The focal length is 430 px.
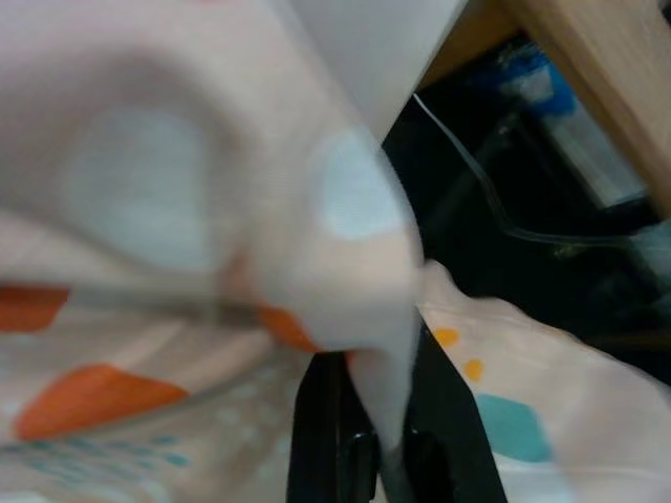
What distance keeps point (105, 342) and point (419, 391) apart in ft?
0.20

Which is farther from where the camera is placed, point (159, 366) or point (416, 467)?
point (159, 366)

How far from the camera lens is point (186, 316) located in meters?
0.09

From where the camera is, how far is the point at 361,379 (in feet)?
0.23

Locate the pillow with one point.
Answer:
[211,210]

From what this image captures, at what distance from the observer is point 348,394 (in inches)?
2.81

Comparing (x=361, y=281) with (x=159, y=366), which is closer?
(x=361, y=281)

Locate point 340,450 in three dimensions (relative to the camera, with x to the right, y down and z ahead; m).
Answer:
(0.001, 0.032, 0.067)

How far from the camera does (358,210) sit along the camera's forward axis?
0.07 metres

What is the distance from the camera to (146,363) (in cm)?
8.9

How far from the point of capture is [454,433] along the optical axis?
6.6cm

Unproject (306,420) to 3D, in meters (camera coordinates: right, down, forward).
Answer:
(-0.005, 0.029, 0.071)

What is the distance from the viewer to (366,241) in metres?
0.07

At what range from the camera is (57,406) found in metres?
0.09

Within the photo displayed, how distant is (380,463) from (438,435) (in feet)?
0.04
